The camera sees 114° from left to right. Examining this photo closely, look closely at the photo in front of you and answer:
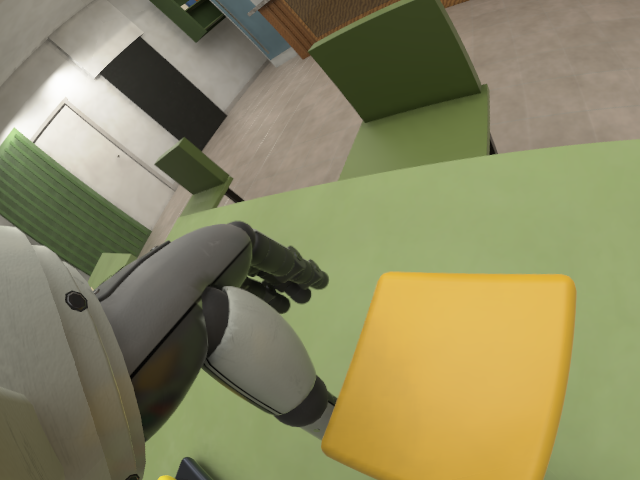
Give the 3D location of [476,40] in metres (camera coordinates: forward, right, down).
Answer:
(1.765, 1.098, -1.400)

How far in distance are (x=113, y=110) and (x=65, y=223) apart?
1.756 meters

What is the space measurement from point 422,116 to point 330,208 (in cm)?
65.7

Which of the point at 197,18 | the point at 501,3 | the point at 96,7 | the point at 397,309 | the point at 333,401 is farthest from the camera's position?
the point at 197,18

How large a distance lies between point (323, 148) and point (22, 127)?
4059 millimetres

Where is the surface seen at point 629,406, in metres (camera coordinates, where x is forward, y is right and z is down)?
(0.123, 0.210, 0.113)

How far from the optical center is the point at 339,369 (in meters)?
0.301

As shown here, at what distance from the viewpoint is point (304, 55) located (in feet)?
13.320

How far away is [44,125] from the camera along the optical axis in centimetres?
293.4

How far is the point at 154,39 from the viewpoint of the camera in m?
4.062

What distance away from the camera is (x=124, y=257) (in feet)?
3.945

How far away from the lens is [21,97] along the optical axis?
8.735 ft

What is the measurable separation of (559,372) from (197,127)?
5348mm

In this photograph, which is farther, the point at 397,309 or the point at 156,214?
the point at 156,214

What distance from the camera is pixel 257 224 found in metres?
0.566

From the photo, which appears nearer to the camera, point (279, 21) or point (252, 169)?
point (252, 169)

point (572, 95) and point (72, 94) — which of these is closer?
point (572, 95)

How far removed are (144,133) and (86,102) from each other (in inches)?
41.12

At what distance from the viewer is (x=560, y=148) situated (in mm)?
262

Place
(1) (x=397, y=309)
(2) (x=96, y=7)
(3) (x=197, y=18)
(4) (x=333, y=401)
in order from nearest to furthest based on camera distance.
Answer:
1. (1) (x=397, y=309)
2. (4) (x=333, y=401)
3. (2) (x=96, y=7)
4. (3) (x=197, y=18)

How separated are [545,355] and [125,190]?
15.642ft

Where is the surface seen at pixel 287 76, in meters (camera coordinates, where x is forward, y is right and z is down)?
(4.071, -0.453, -2.281)

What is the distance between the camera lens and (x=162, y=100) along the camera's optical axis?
4.194 m
